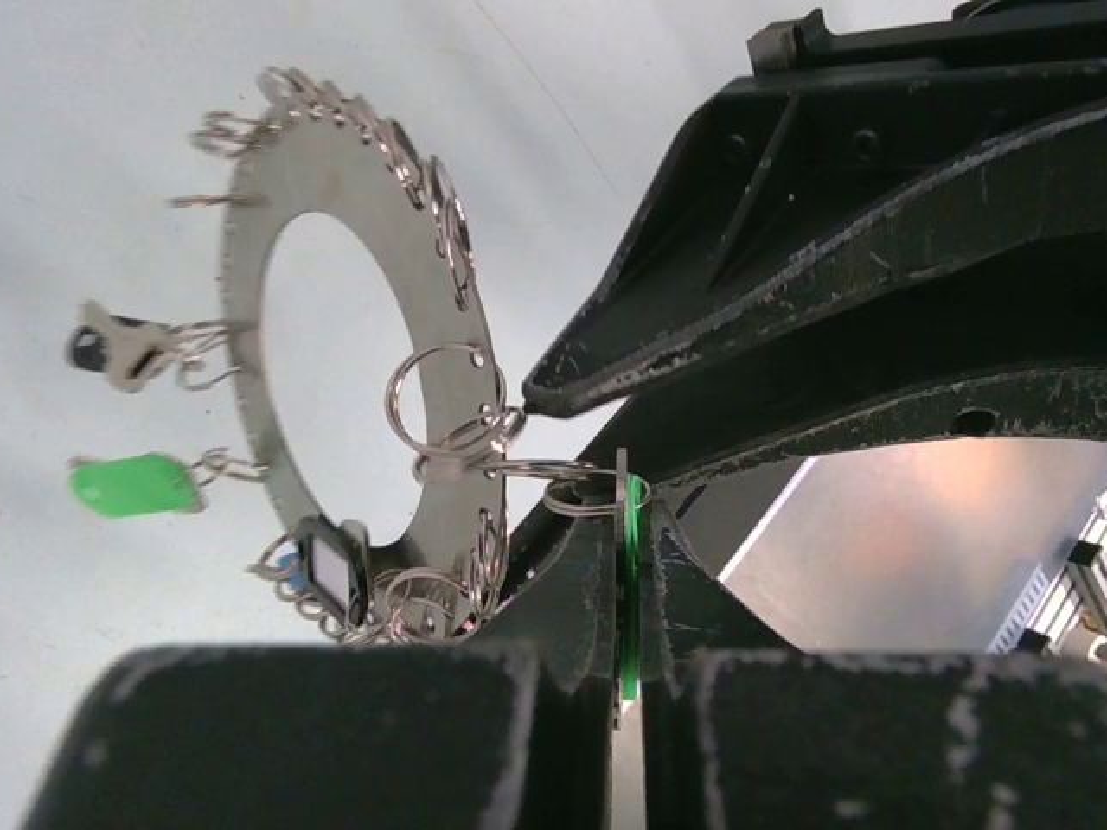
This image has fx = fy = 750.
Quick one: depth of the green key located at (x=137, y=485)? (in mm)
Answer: About 343mm.
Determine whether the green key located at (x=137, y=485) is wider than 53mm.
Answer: Nope.
